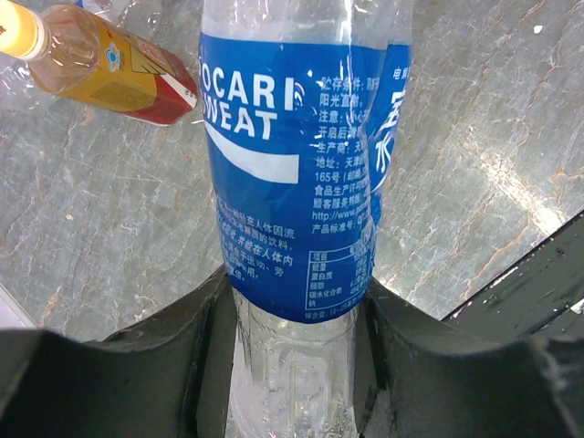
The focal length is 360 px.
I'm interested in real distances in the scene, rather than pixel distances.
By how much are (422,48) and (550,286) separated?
0.258m

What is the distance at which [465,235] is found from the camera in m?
0.349

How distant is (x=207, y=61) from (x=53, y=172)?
1.486 feet

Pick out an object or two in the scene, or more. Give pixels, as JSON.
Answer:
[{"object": "clear bottle", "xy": [292, 164]}]

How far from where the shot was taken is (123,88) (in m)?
0.286

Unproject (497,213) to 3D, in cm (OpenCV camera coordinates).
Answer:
(19.2, -0.7, 34.0)

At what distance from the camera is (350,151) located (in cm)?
7.8

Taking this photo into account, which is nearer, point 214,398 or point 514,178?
point 214,398

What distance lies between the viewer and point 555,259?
1.098 feet

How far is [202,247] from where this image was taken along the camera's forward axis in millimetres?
407

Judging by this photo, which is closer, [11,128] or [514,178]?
[514,178]

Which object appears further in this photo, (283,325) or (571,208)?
(571,208)

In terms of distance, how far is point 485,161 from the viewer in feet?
1.103

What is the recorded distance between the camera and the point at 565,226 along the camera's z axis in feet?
1.083

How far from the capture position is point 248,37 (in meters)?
0.069

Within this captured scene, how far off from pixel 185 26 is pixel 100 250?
10.94 inches

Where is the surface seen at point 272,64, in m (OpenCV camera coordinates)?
(-0.005, -0.030, 0.069)

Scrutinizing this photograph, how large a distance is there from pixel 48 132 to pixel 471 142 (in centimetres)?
47.6
